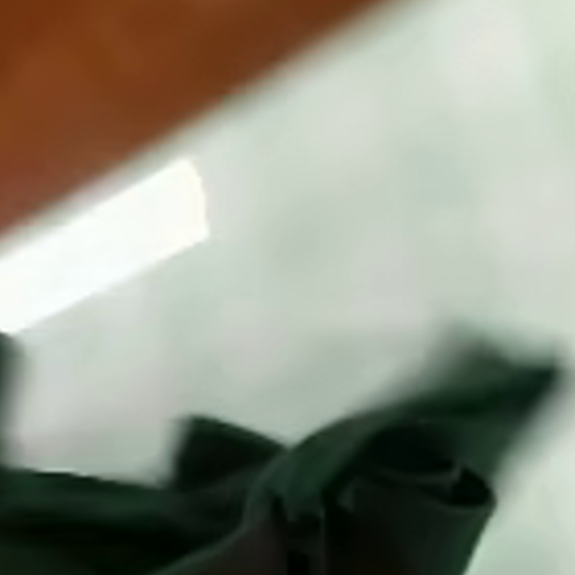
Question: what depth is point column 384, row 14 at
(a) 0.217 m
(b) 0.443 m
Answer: b

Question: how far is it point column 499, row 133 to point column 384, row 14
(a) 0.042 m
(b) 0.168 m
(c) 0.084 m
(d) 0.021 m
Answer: c

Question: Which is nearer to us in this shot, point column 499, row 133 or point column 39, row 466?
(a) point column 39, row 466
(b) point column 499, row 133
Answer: b

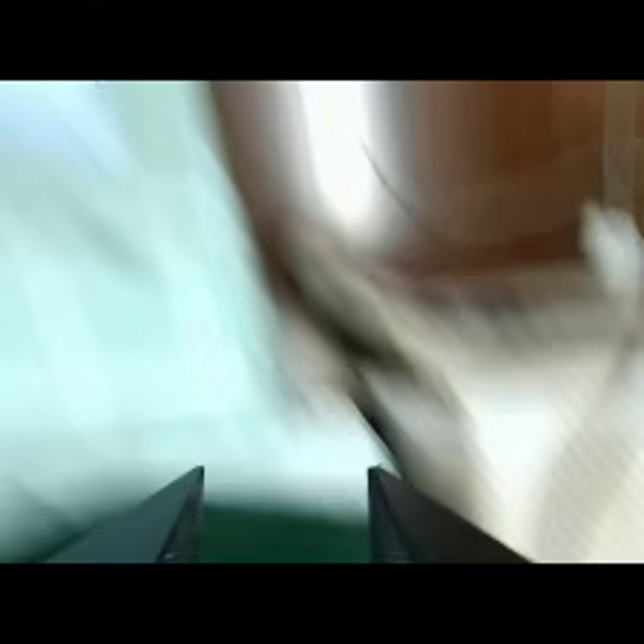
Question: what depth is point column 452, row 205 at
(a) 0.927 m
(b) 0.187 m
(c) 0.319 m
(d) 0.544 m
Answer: c

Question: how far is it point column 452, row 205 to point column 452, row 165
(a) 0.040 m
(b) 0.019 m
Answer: b

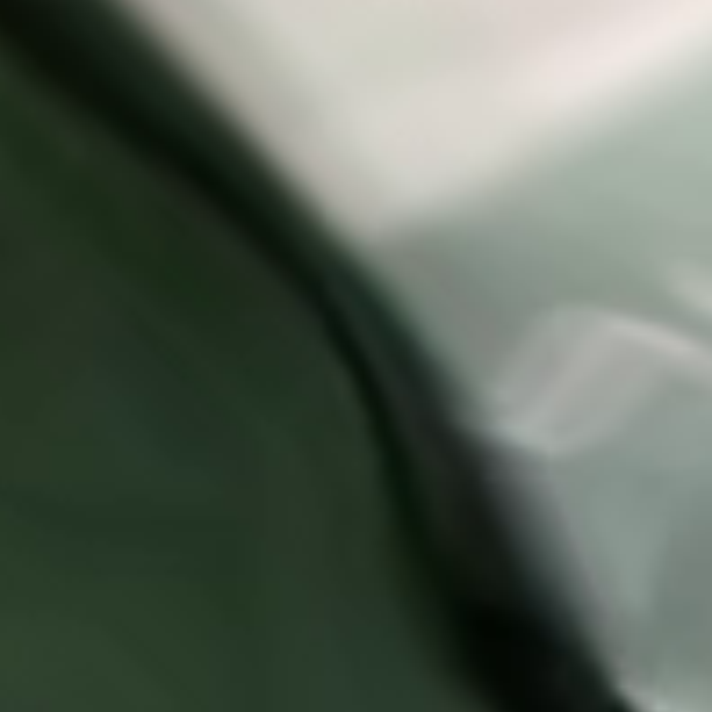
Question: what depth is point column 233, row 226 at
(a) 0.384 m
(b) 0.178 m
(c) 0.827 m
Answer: b

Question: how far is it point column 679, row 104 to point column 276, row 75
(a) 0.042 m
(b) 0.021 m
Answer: a

